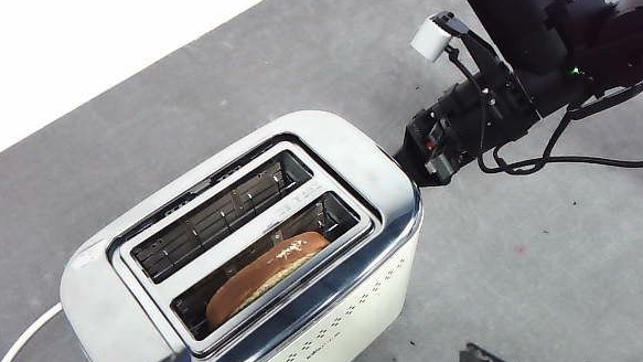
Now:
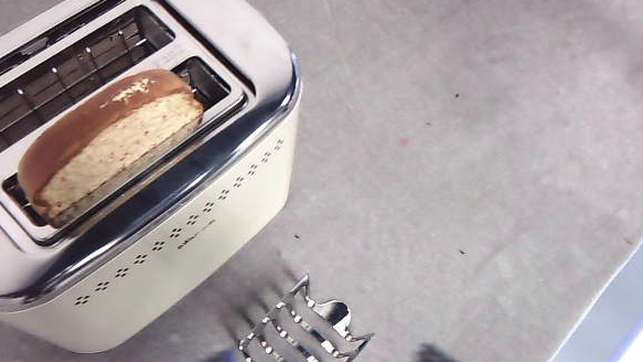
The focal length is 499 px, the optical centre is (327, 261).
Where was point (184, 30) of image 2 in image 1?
[321, 168]
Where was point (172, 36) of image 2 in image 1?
[311, 174]
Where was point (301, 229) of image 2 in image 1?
[416, 335]
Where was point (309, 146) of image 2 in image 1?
[424, 255]
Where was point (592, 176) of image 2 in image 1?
out of view
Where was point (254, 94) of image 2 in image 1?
[380, 221]
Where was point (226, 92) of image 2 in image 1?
[356, 220]
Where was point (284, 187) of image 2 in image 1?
[401, 297]
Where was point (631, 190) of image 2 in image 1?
out of view
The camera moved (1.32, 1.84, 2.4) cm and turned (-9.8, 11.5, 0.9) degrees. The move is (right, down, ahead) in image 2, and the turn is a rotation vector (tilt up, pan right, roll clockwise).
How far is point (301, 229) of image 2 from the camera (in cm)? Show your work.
Match in image 1: (416, 335)
Lens distortion: small
Without the rotation = (416, 335) rotated by (9.8, -11.5, -0.9) degrees = (315, 248)
Disparity in y = 248 − 229 = 19 px
Pixels from centre = 248 − 261 = -13 px
Depth = (focal length × move down − pixels from centre × move ahead) / disparity = (499 × 1.84 − (-13) × 2.4) / 19 = (918.16 − (-31.2)) / 19 = 949.36 / 19 = 50.0 cm
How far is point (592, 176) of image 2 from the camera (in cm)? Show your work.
Match in image 1: out of view, so can't triangulate
Depth by eye ≈ 54.8 cm
